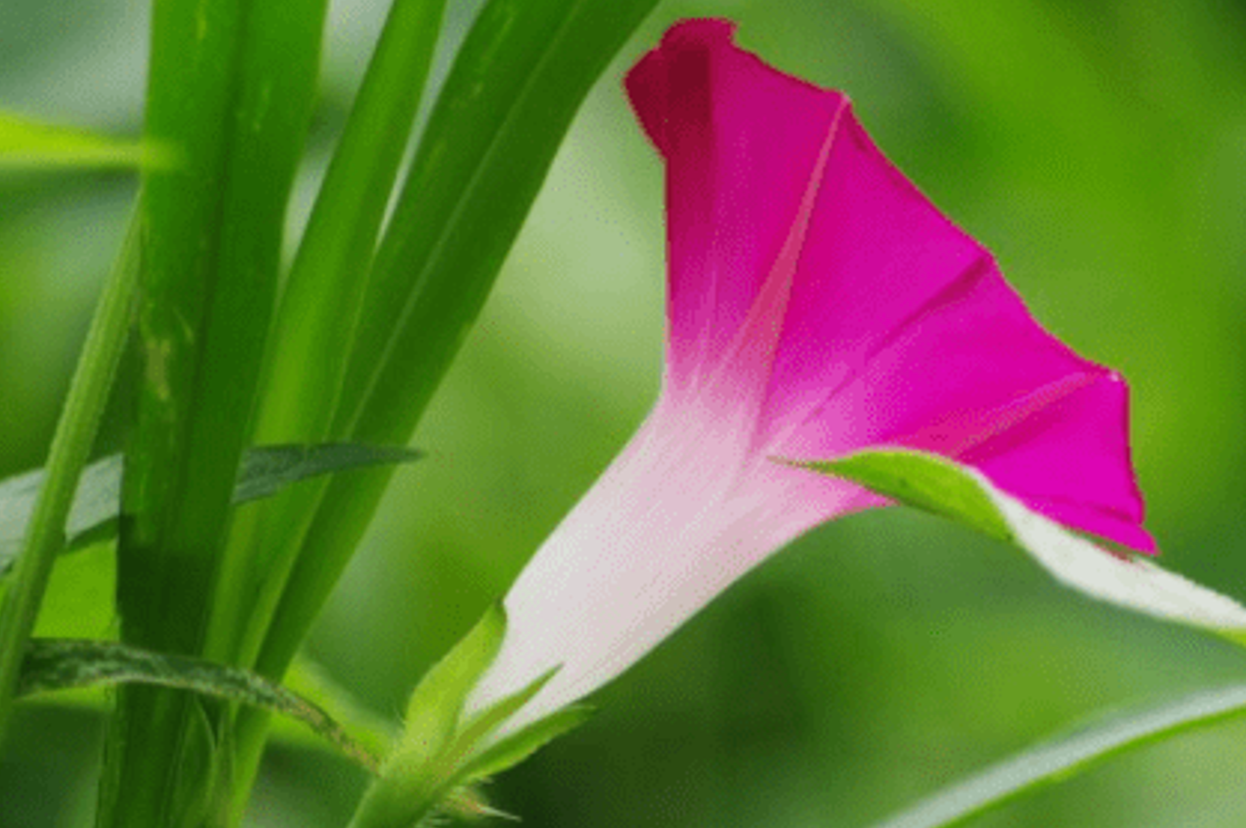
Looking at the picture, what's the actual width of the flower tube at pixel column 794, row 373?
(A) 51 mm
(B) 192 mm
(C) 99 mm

A

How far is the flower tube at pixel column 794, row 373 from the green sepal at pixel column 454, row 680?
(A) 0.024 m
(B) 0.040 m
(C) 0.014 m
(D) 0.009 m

B

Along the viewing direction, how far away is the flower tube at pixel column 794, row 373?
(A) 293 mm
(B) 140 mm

A

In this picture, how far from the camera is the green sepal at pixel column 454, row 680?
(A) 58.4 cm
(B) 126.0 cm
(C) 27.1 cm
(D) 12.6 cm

C

